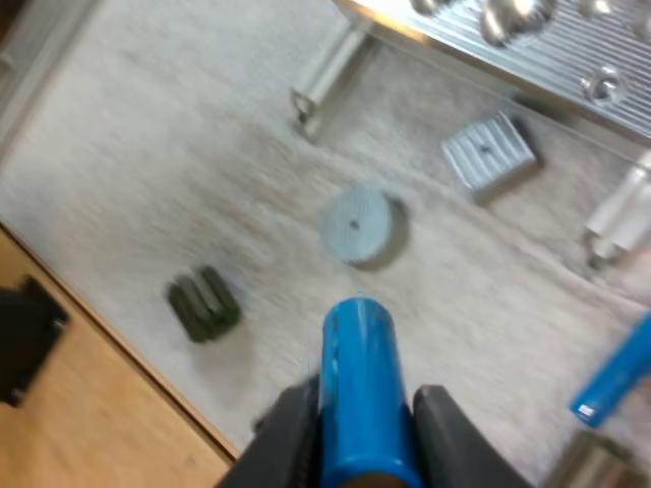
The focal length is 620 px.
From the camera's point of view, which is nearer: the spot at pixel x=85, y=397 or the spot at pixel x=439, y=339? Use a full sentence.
Of the two, the spot at pixel x=85, y=397 and the spot at pixel x=439, y=339, the one nearest the camera is the spot at pixel x=439, y=339.
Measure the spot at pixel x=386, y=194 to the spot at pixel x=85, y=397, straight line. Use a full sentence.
From the spot at pixel x=386, y=194 to the spot at pixel x=85, y=397 it is 11.3 in.
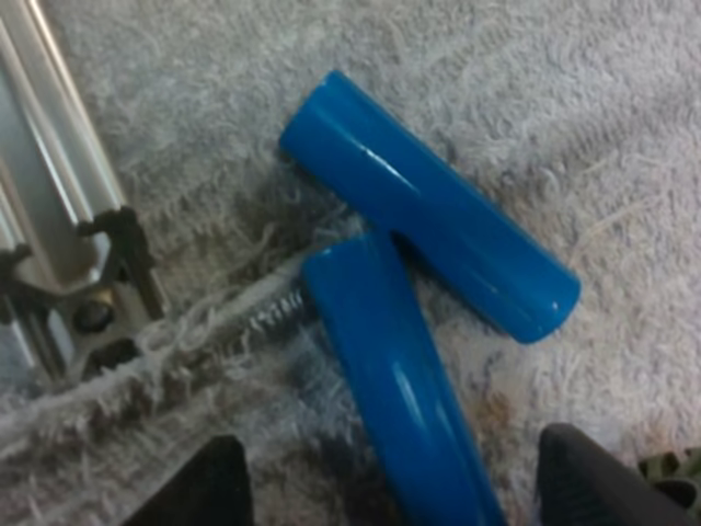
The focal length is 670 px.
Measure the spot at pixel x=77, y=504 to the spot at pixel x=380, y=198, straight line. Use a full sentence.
From the spot at pixel x=77, y=504 to the spot at pixel x=380, y=198 it is 3.0 in.
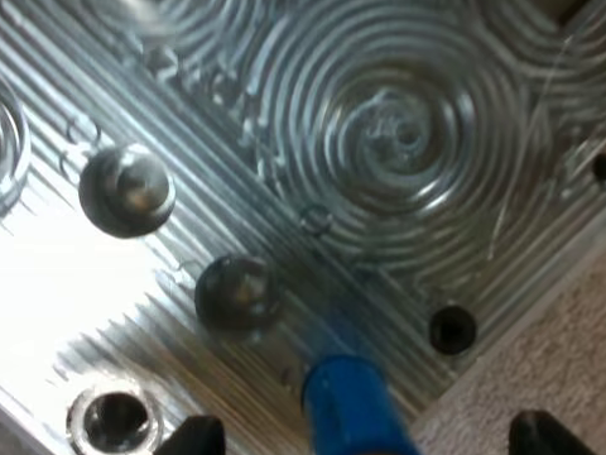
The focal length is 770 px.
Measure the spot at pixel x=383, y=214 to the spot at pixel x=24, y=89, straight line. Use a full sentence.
From the spot at pixel x=383, y=214 to the spot at pixel x=24, y=89 it is 2.9 in.
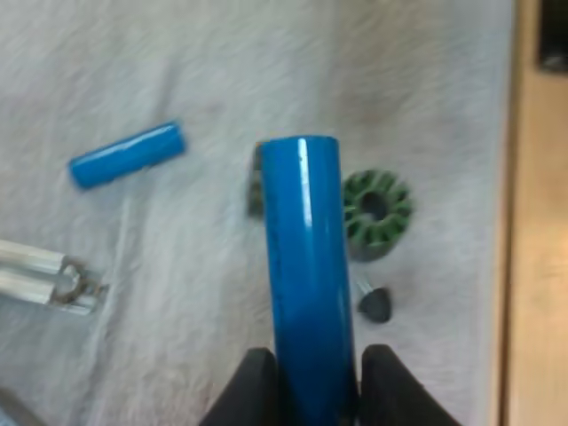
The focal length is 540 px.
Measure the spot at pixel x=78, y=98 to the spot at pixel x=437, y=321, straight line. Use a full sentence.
From the spot at pixel x=78, y=98 to the spot at pixel x=437, y=321 it is 9.8 in.
